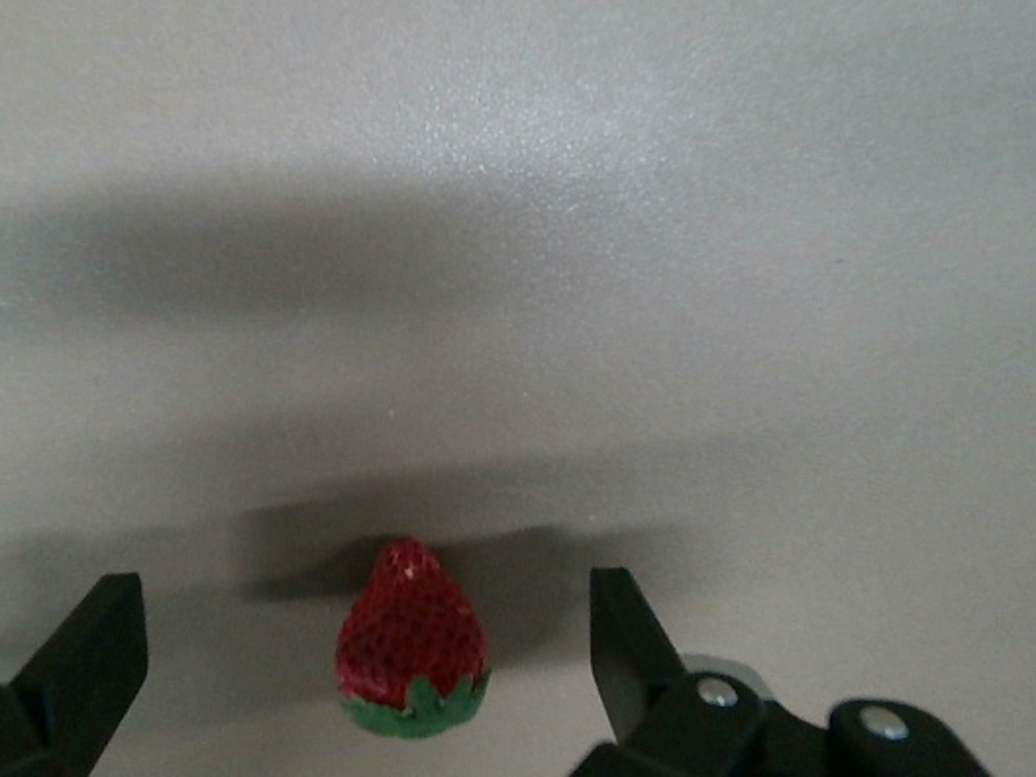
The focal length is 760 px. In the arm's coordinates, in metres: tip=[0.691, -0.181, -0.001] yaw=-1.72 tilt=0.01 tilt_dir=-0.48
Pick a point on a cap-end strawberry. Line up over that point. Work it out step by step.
Cap-end strawberry: at (428, 713)
Where the gripper would land: (368, 585)
Gap right in the image ≈ 0.012 m
Gap up in the image ≈ -0.016 m
Image right, in the arm's axes = (cos(yaw), sin(yaw)) = (cos(-1.72), sin(-1.72)) = (-0.149, -0.989)
Image up, in the arm's axes = (-sin(yaw), cos(yaw)) = (0.989, -0.149)
Move = gap right × image right + gap up × image up = 0.012 × (-0.149, -0.989) + (-0.016) × (0.989, -0.149) = (-0.018, -0.009) m
New position = tip + move = (0.691, -0.181) + (-0.018, -0.009) = (0.673, -0.190) m
Length of the move = √((-0.018)² + (-0.009)²) = 0.02012 m
Lined up before the move (within 0.02 m)? 0.02012 ≥ 0.02, so no
